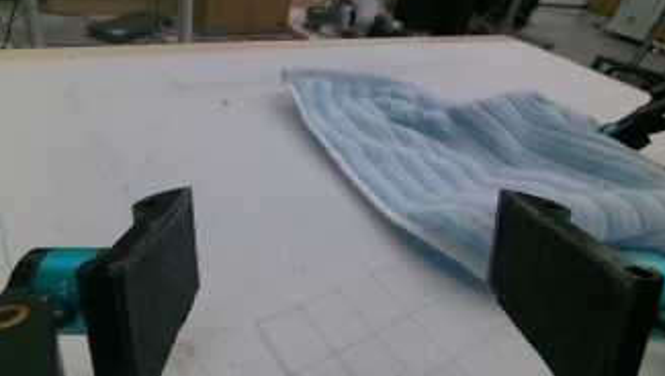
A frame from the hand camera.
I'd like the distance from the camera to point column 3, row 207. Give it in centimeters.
18.1 cm.

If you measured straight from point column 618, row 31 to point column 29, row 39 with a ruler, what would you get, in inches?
Close to 165.1 in.

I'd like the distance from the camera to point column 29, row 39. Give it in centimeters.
It's roughly 149.3 cm from the lens.

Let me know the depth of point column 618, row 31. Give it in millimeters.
Maybe 3818 mm.

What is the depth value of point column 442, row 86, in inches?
16.9 in or so.

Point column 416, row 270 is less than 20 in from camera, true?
Yes.

